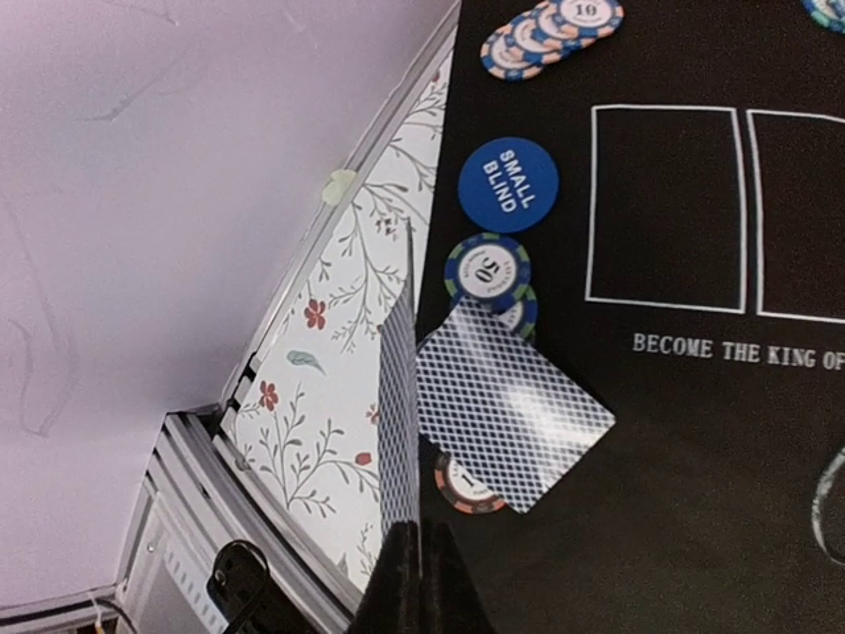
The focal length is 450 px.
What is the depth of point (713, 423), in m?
0.15
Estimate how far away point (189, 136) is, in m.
0.22
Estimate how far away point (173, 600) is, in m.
0.31
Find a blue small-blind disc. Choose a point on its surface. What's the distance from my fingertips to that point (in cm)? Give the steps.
Where the fingertips would meet: at (420, 539), depth ≈ 9.4 cm
Blue small-blind disc: at (507, 185), depth ≈ 20.4 cm
Forward = object depth - fingertip depth = 20.4 - 9.4 = 11.0 cm
Right of the fingertips ≈ 4.1 cm
Down from the fingertips ≈ -11.1 cm
Distance = √(forward² + right² + down²) = √(11.0² + 4.1² + (-11.1)²) = 16.2 cm
